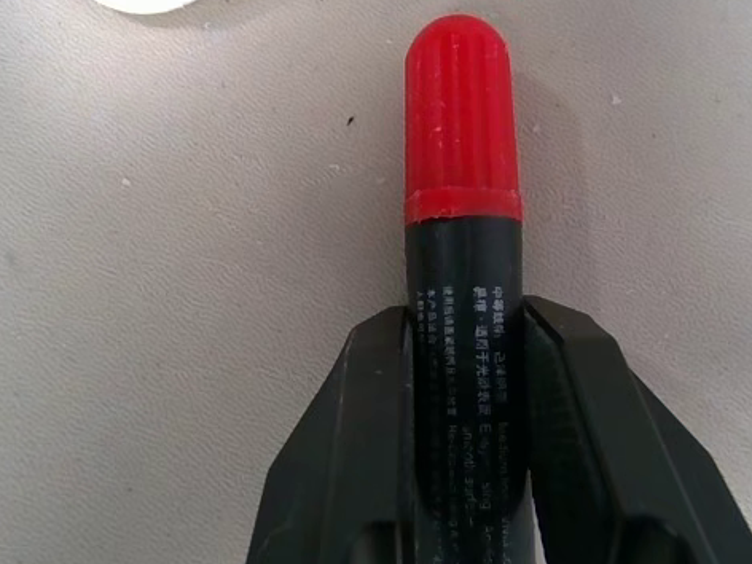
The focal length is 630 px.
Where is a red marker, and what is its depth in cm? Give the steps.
Position in the image: (462, 198)
Edges: (415, 334), (523, 331)
Apparent span = √((523 - 415)² + (334 - 331)²) = 108 px
Real span ≈ 1.5 cm
Depth = focal length · real span / apparent span = 630 · 1.5 / 108 = 8.8 cm
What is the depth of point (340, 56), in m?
0.108
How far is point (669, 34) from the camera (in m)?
0.112
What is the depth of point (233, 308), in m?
0.100
